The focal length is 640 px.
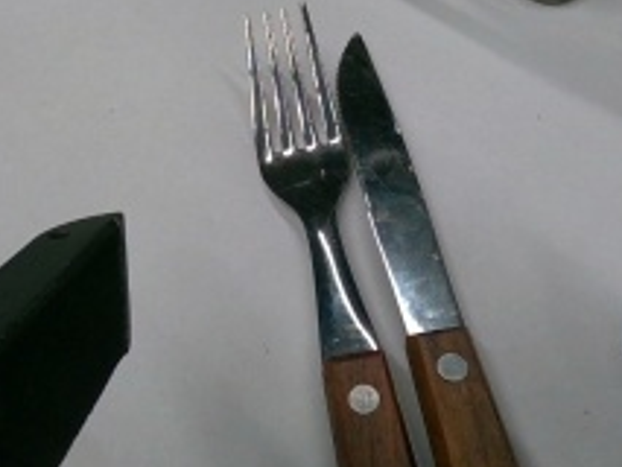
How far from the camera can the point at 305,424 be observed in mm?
129

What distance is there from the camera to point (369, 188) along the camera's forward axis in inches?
6.24

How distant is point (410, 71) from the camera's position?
190 mm

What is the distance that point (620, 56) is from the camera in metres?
0.187

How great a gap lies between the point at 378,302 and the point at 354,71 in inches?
3.00

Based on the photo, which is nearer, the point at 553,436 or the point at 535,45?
the point at 553,436

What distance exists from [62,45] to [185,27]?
0.042m

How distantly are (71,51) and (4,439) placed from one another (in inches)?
6.82

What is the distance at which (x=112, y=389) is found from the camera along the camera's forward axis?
0.447 feet

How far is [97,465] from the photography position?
127mm

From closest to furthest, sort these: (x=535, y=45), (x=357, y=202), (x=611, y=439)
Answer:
(x=611, y=439), (x=357, y=202), (x=535, y=45)

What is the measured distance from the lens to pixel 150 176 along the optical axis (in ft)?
0.563

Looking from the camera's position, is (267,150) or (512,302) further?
(267,150)

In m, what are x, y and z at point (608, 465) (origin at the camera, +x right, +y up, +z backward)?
(0.056, -0.043, -0.120)

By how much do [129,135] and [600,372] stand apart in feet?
0.443

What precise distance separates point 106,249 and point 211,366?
0.195 feet

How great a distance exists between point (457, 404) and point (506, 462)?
0.043 feet

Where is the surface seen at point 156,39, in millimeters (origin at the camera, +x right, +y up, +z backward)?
(-52, 65, -208)

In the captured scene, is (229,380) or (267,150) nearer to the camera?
(229,380)

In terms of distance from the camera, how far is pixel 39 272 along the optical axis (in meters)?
0.074

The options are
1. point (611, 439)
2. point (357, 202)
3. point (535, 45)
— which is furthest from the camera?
point (535, 45)

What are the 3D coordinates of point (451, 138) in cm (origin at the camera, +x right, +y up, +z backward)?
(3.8, 2.6, -17.2)

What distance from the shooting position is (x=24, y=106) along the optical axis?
0.633 ft
